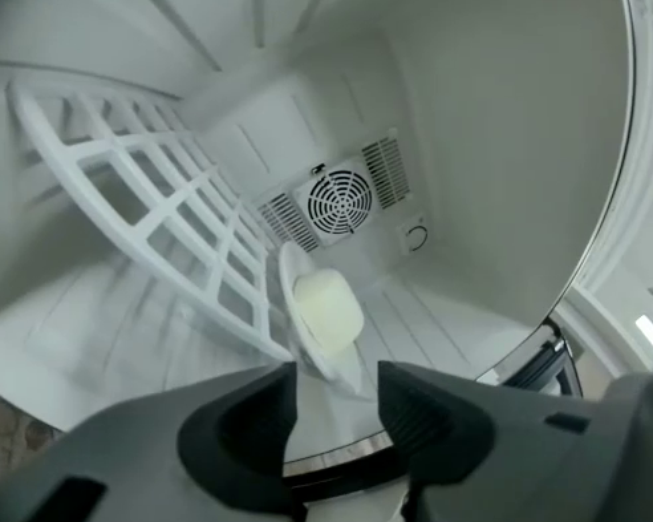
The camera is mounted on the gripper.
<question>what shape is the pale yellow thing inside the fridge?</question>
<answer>It's a block with rounded corners.</answer>
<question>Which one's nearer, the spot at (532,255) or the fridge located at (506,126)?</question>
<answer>fridge located at (506,126)</answer>
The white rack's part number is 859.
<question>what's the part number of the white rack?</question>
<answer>The white rack's part number is 859.</answer>
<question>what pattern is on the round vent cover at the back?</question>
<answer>concentric rings of slots</answer>
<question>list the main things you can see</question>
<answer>fridge interior, white rack, fan vent, pale yellow block on a white dish, gripper fingers</answer>
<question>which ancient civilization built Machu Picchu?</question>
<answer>The Inca civilization built Machu Picchu.</answer>
